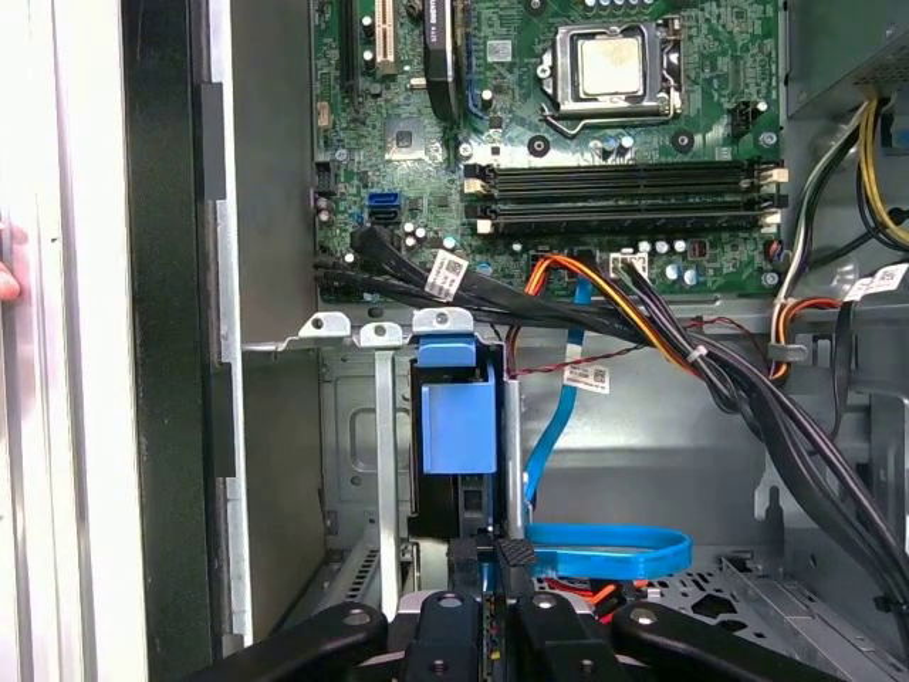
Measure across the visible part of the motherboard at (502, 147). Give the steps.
True size ≈ 24.4 cm
Endpoints: (317, 147), (780, 147)
Size in the image = 780 - 317 = 463 px
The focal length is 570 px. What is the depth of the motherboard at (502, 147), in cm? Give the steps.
Depth = focal length * true size / size in the image = 570 * 24.4 / 463 = 30.0 cm
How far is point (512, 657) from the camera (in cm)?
11.7
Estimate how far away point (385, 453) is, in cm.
16.7
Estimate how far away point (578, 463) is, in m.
0.319
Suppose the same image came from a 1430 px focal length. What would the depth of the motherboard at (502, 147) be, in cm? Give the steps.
Depth = focal length * true size / size in the image = 1430 * 24.4 / 463 = 75.4 cm
